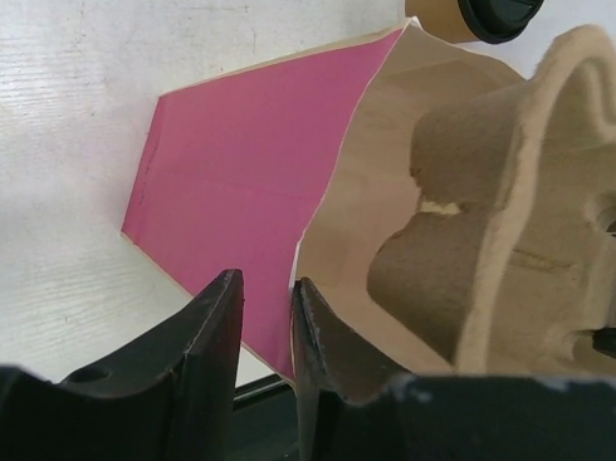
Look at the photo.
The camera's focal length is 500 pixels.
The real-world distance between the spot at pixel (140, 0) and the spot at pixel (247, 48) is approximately 8.9 centimeters.
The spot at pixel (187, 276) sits 22.5 centimeters from the camera.
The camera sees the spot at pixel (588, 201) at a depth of 16.8 centimeters.
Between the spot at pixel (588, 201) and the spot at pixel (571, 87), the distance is 5.9 centimeters.
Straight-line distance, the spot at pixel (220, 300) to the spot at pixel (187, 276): 11.5 centimeters.
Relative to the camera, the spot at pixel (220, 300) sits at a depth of 11.6 centimeters.
